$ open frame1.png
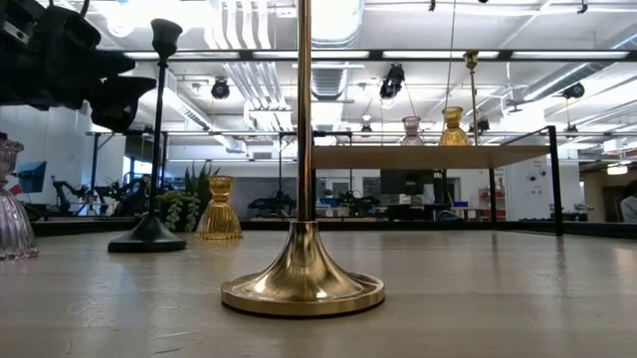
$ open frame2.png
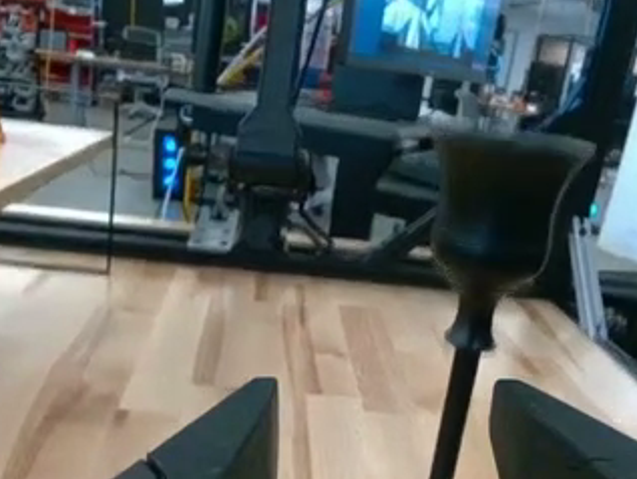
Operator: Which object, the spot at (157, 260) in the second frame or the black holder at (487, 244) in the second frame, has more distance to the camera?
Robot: the spot at (157, 260) in the second frame
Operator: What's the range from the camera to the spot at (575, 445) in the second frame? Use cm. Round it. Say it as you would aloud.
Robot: eight centimetres
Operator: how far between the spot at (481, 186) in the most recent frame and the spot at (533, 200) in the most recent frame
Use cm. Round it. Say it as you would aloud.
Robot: one centimetre
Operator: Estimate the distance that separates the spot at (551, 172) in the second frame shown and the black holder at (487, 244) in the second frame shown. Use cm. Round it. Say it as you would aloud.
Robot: two centimetres
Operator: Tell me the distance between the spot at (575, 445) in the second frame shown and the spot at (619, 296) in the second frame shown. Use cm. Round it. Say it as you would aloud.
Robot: eighty-eight centimetres
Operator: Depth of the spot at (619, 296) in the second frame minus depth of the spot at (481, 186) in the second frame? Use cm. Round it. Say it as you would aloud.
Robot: seventy-five centimetres
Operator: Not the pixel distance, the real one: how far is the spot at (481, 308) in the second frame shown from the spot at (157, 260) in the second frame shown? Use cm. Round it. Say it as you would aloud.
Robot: sixty centimetres
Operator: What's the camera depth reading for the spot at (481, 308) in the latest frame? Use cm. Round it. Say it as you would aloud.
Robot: thirteen centimetres
